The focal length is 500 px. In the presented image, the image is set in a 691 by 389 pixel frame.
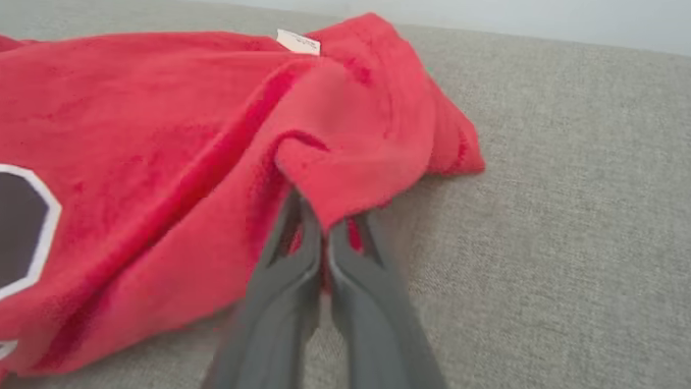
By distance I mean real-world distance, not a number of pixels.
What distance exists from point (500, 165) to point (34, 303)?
17.6cm

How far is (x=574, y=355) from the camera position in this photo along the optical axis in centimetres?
15.2

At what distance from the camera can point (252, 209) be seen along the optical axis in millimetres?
138

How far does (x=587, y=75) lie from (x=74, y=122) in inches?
9.58

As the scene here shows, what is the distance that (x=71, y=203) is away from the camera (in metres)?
0.152

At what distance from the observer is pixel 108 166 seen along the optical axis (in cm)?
15.9

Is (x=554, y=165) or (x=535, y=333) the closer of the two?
(x=535, y=333)

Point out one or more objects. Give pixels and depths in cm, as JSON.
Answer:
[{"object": "garment", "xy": [119, 111], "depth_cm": 17.6}]

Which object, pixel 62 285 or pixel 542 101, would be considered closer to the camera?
pixel 62 285

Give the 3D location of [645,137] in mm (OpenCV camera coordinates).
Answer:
(133, -25, 219)

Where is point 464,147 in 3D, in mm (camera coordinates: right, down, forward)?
(49, -20, 204)

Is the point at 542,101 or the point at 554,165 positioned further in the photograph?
the point at 542,101

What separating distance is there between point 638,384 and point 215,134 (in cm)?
14.8

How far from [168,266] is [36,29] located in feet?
1.198

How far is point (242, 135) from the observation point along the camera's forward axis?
0.507 feet

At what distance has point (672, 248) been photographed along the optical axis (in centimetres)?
17.4

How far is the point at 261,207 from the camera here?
0.453ft

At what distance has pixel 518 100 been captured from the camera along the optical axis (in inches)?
9.79
